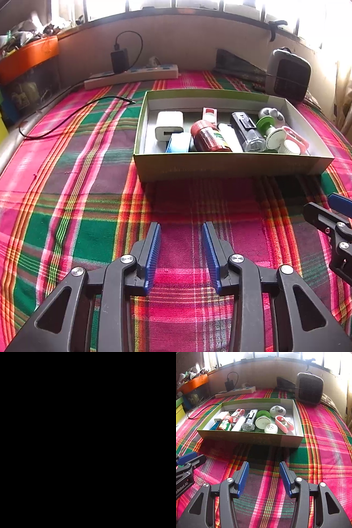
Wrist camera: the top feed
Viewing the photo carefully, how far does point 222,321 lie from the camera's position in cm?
8.0

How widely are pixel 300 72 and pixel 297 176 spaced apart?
0.295m

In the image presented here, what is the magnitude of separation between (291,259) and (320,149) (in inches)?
6.48

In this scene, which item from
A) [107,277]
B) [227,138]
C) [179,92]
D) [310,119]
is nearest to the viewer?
[107,277]

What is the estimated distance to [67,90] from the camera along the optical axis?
0.365 m

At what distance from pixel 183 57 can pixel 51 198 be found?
0.503 metres

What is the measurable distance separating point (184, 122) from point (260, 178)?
0.417ft

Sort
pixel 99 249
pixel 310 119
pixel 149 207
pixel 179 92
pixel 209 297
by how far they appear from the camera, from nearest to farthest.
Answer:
pixel 209 297 < pixel 99 249 < pixel 149 207 < pixel 179 92 < pixel 310 119

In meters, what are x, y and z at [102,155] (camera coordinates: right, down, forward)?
(-0.088, -0.025, 0.185)

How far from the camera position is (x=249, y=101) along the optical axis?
0.239 metres

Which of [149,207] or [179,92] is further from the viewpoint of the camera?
[179,92]

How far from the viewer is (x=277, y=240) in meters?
0.118

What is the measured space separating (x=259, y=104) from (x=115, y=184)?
254 millimetres

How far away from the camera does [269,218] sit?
0.133m

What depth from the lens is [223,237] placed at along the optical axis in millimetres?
124

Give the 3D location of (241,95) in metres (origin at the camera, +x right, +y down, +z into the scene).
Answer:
(0.104, -0.131, 0.233)

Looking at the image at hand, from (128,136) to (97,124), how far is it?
0.076 meters

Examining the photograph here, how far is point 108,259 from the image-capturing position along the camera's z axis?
111 mm

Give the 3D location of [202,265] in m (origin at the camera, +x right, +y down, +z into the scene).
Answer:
(0.019, 0.066, 0.110)

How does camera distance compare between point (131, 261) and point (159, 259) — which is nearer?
point (131, 261)

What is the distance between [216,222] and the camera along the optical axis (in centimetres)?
13.3

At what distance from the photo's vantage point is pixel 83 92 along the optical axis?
364 millimetres

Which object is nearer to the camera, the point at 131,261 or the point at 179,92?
the point at 131,261
